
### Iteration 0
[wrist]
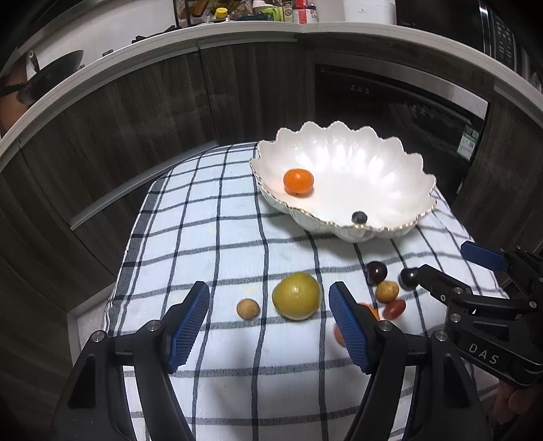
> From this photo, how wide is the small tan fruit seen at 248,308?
roughly 2.5 centimeters
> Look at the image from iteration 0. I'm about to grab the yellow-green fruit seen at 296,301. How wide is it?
roughly 4.7 centimeters

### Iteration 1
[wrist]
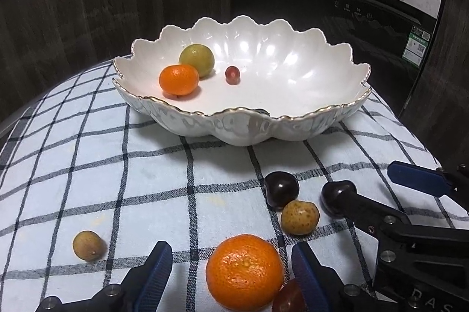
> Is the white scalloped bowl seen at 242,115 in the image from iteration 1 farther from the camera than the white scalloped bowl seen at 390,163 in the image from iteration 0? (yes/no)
no
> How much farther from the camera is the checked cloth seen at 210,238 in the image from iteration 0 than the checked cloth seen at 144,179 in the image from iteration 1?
9.4 centimeters
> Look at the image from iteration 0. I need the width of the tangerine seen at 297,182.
roughly 4.6 centimeters
